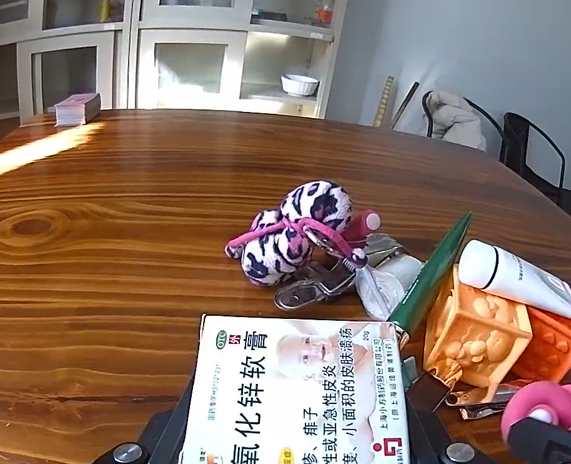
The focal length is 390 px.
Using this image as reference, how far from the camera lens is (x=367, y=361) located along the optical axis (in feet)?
0.291

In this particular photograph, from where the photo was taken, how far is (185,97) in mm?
1522

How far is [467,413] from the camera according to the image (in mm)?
191

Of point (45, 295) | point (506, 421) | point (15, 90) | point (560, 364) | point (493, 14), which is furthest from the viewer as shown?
point (493, 14)

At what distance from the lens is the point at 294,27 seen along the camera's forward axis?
4.719 ft

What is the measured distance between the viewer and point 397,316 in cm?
22.2

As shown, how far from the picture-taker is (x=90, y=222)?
317 mm

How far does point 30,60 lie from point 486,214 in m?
1.651

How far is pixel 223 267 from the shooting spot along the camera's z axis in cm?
28.9

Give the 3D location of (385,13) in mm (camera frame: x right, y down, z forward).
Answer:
(518, -1189, 1784)

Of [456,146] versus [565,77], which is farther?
[565,77]

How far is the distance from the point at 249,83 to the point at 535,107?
6.571 feet

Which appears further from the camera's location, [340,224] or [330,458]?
[340,224]

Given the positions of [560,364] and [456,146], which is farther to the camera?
[456,146]

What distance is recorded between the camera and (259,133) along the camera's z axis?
597 millimetres

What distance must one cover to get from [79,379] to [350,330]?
167 mm

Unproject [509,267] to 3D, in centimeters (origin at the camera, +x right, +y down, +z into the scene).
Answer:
(13.4, 1.8, 20.3)

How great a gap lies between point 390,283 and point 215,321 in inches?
6.66

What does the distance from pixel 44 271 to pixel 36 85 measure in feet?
4.899

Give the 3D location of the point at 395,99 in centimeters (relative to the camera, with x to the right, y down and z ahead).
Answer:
(62.0, -76.8, 205.4)

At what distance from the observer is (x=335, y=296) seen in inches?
10.89

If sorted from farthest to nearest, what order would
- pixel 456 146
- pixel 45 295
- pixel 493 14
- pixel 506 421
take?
pixel 493 14, pixel 456 146, pixel 45 295, pixel 506 421

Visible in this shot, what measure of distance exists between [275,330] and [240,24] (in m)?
1.554
